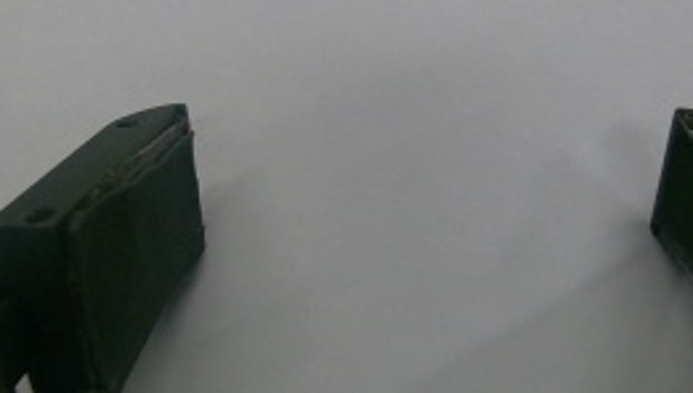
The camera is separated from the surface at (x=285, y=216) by 0.10 metres.
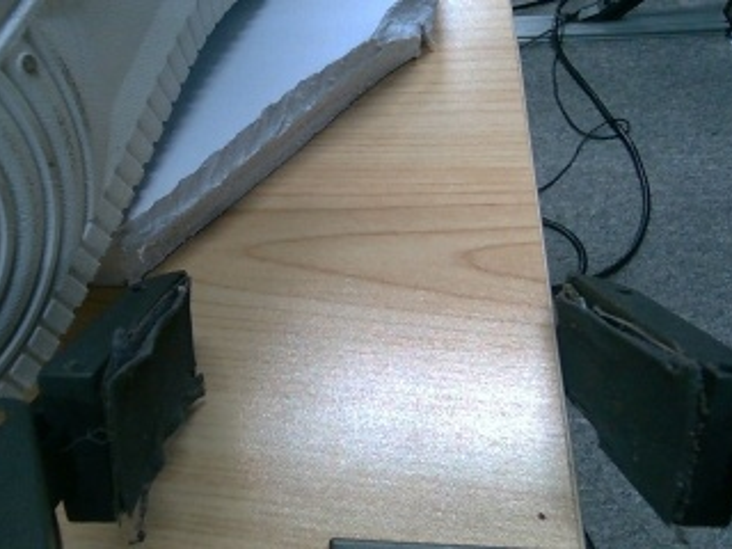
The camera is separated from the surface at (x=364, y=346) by 0.10 metres.
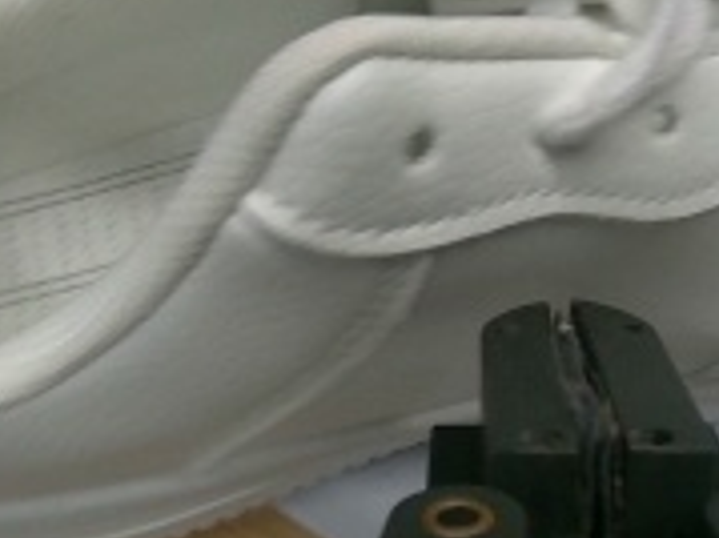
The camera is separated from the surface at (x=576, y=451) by 0.08 metres.
